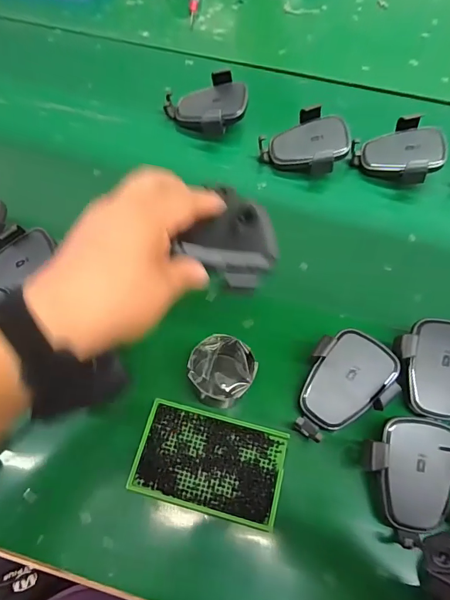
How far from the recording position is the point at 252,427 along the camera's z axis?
37.9 cm

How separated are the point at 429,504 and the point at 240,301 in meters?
0.29

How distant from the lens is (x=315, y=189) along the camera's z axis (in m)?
0.59

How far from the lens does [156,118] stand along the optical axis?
2.045ft

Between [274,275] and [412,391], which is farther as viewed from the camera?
[274,275]

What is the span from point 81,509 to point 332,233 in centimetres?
50.6

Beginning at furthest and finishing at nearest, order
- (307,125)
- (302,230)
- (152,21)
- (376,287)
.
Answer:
(152,21), (307,125), (302,230), (376,287)

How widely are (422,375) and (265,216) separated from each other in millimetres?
230

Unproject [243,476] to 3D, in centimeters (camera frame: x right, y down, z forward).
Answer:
(1.8, 16.9, 35.4)

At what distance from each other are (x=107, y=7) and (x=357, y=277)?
64.3 centimetres

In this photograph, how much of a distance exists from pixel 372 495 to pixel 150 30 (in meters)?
0.77

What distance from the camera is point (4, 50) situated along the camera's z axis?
685mm

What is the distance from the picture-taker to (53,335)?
0.22 meters

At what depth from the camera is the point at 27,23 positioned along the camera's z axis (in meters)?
0.72

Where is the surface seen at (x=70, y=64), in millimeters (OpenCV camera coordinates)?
(-247, -363, 675)

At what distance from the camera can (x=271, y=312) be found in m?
0.50

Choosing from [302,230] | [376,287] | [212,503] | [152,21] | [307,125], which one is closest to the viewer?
[212,503]

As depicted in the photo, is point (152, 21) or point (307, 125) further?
point (152, 21)

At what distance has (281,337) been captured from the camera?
1.589ft

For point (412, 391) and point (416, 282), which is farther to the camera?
point (416, 282)

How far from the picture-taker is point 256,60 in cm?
70.7

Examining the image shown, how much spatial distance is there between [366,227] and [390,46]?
0.35 meters

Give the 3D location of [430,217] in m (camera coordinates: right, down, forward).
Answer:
(0.268, -0.101, 0.564)
